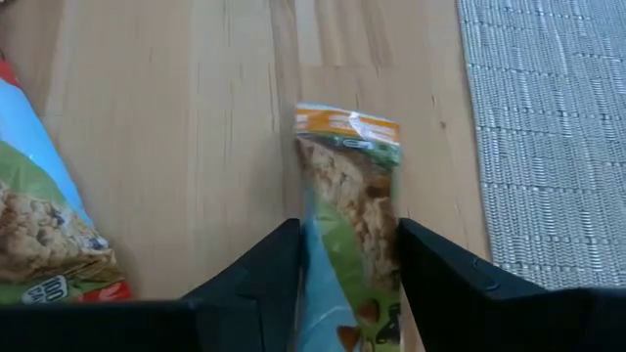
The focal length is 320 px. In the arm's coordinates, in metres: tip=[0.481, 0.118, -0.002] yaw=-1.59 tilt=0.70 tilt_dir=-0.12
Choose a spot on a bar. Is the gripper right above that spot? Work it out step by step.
Bar: pixel (348, 196)
Where the gripper would land: (349, 231)
Offset right in the image: about -0.004 m
Offset up in the image: about 0.007 m
Image right, in the arm's axes = (cos(yaw), sin(yaw)) = (cos(-1.59), sin(-1.59)) = (-0.019, -1.000)
Image up, in the arm's axes = (-sin(yaw), cos(yaw)) = (1.000, -0.019)
Move = offset right * image right + offset up * image up = -0.004 * (-0.019, -1.000) + 0.007 * (1.000, -0.019) = (0.007, 0.004) m
New position = tip + move = (0.481, 0.118) + (0.007, 0.004) = (0.488, 0.122) m
Distance to move = sqrt(0.007^2 + 0.004^2) = 0.008 m
Lined up (within 0.02 m)? 0.008 < 0.02, so yes
